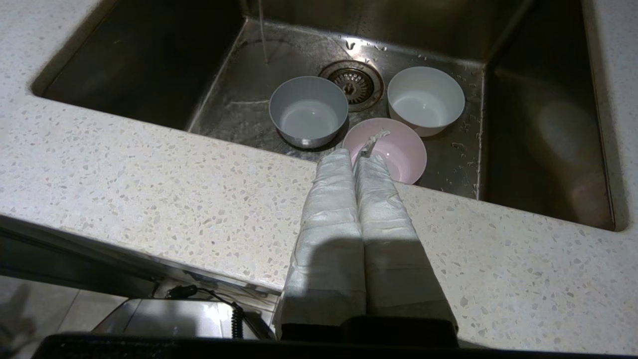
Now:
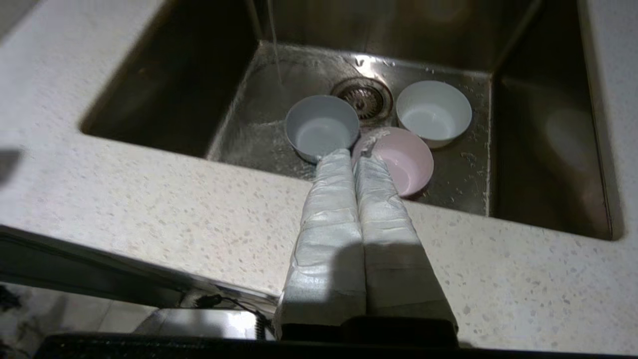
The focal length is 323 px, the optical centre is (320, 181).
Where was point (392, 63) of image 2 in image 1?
[383, 47]
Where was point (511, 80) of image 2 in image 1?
[505, 71]
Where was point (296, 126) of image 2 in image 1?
[282, 107]
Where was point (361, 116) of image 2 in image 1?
[350, 101]
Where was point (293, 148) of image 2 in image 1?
[278, 130]
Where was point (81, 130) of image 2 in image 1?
[33, 92]
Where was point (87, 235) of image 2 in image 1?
[33, 210]
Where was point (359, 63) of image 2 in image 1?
[349, 45]
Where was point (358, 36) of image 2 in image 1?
[349, 18]
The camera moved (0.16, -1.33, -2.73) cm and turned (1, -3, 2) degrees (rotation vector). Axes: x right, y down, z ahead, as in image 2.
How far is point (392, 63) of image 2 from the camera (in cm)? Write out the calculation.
Same point in image 1: (383, 47)
Lens distortion: small
With the camera's turn undone = (383, 47) rotated by (-1, 3, -2) degrees = (396, 50)
Parallax in y = 50 - 63 = -13 px
Pixels from centre = 50 - 181 = -131 px
Depth = (focal length * move down - pixels from centre * move ahead) / parallax = (323 * (-1.33) - (-131) * (-2.73)) / (-13) = (-429.59 - 357.63) / (-13) = -787.22 / (-13) = 60.6 cm
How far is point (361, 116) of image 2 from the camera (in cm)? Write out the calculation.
Same point in image 1: (350, 101)
Lens distortion: small
With the camera's turn undone = (350, 101) rotated by (-1, 3, -2) degrees = (364, 105)
Parallax in y = 105 - 116 = -11 px
Pixels from centre = 105 - 181 = -76 px
Depth = (focal length * move down - pixels from centre * move ahead) / parallax = (323 * (-1.33) - (-76) * (-2.73)) / (-11) = (-429.59 - 207.48) / (-11) = -637.07 / (-11) = 57.9 cm
